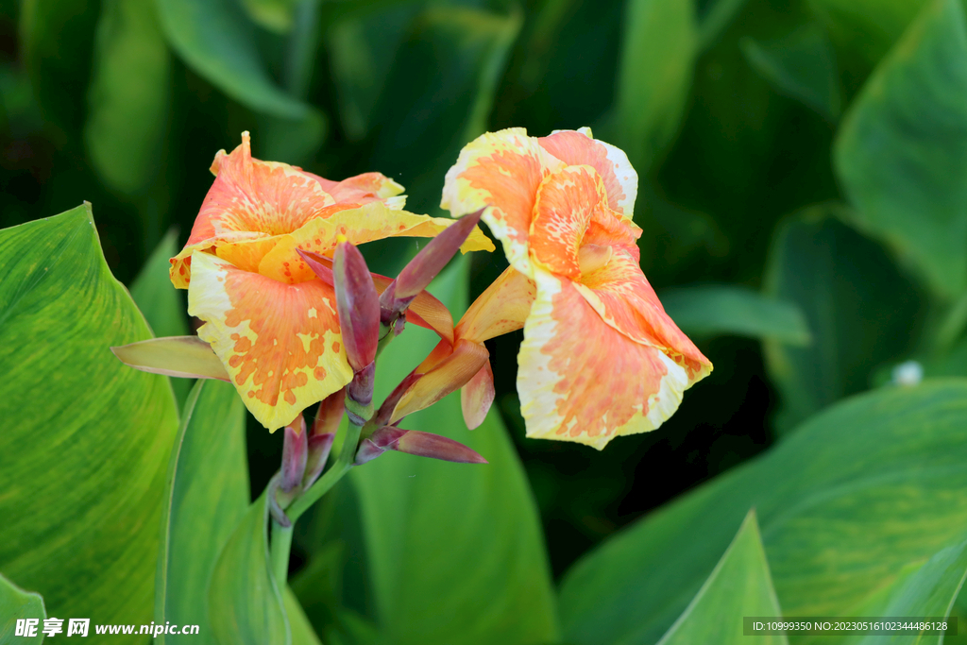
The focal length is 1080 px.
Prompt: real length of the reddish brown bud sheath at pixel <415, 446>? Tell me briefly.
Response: close to 3.8 cm

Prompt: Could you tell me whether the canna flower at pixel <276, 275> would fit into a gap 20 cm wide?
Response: yes

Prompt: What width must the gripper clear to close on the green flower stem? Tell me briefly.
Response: Best guess: 0.6 cm.

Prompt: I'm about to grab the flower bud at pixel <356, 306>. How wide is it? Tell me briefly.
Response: roughly 1.2 cm

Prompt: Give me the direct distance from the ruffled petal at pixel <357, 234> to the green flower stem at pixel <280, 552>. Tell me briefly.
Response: Best guess: 11.4 cm.

